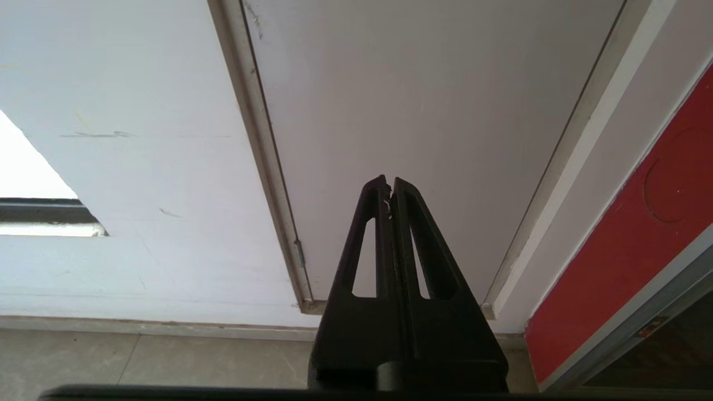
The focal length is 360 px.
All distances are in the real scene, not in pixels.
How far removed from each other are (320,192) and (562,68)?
471 mm

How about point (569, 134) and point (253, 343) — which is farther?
point (253, 343)

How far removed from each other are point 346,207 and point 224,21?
16.11 inches

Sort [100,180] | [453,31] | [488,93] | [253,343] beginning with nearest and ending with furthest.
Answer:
[453,31]
[488,93]
[100,180]
[253,343]

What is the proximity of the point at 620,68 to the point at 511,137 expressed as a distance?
0.175 metres

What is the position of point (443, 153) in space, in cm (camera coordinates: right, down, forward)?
(15.7, -9.0, 65.9)

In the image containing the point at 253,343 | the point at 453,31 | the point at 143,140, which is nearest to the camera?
the point at 453,31

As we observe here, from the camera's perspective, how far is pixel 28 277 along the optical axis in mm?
1022

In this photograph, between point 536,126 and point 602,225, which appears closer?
point 536,126

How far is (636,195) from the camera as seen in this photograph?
60.7 centimetres

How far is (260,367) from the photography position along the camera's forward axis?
3.740 ft

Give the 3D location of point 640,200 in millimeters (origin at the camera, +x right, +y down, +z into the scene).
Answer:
(474, -5, 601)

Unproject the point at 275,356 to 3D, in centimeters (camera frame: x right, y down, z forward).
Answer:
(-26.2, 49.1, 116.0)

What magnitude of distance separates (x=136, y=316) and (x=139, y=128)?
2.643 ft

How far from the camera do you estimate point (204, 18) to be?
1.581 feet

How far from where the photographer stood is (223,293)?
1.011 metres

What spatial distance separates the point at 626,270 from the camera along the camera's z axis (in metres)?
0.627

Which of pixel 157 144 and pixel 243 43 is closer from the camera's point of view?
pixel 243 43

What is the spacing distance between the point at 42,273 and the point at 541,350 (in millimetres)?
1365

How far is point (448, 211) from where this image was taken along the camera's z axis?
0.767 meters

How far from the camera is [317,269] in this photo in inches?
37.76

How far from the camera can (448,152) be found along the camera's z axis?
2.154ft

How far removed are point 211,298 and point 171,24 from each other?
0.768 m
